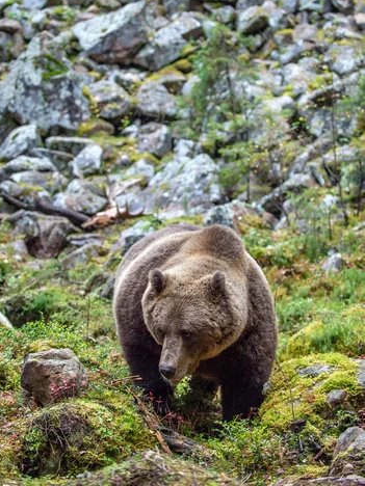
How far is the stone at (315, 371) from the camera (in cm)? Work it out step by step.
Opposite edges: (299, 375), (331, 366)
Physical size ≈ 28.5 cm
Size in the image = √((331 − 299)² + (375 − 366)²) = 33 px
Focal length ≈ 600 px
Depth = focal length × physical size ÷ size in the image = 600 × 28.5 ÷ 33 = 518.2 cm
